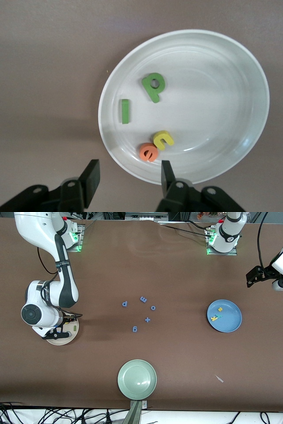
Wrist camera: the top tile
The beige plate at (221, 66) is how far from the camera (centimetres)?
19.4

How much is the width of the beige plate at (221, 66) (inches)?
7.6

